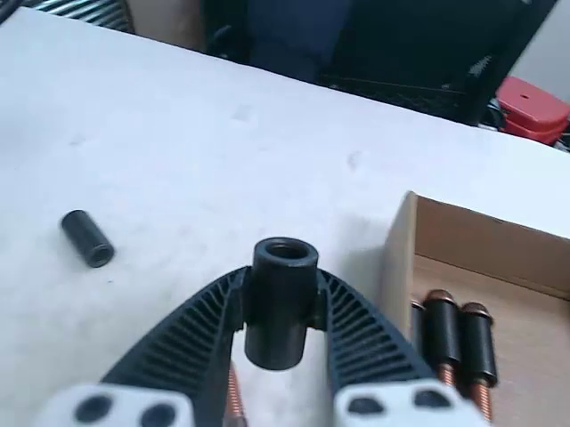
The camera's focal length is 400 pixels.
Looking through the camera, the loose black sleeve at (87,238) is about 23.9 centimetres away.
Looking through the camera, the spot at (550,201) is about 36.9 centimetres away.
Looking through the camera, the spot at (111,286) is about 23.3 centimetres away.
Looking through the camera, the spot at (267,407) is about 20.8 centimetres away.
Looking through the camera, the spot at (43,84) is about 36.3 centimetres away.
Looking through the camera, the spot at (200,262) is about 25.5 centimetres away.
